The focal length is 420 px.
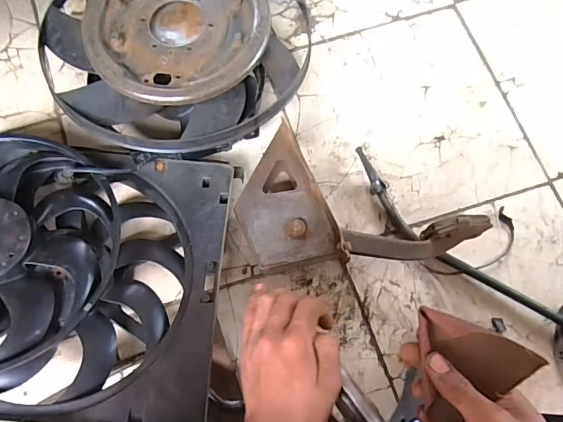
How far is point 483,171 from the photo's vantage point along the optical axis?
2.598 feet

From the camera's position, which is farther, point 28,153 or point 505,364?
point 28,153

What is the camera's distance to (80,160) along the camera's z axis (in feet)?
2.12

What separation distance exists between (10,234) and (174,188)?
0.25 metres

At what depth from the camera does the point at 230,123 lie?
683mm

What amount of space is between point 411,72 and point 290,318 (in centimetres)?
62.7

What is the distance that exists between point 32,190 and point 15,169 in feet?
0.15

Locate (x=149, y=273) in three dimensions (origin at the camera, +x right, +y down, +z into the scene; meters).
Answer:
(-0.224, 0.106, 0.684)

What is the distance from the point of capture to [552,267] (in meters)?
0.75

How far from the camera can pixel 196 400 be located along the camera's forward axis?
1.732 feet

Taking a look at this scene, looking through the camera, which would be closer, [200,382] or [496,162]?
[200,382]

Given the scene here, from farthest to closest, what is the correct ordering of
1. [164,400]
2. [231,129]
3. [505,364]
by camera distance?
[231,129] > [164,400] > [505,364]

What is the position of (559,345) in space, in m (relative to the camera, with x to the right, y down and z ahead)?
(0.432, 0.215, 0.690)

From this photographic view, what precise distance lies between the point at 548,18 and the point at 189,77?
712 mm

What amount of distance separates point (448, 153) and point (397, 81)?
0.542 ft

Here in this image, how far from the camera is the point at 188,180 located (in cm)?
68.5

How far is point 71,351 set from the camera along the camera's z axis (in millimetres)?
640

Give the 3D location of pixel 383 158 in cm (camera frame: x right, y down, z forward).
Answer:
(17.6, -9.0, 78.8)

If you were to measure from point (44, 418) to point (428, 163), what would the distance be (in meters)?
0.73

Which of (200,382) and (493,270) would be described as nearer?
(200,382)

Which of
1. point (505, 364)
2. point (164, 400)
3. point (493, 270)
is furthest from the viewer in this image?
point (493, 270)

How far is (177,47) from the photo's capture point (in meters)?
0.68

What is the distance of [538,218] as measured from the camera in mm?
777
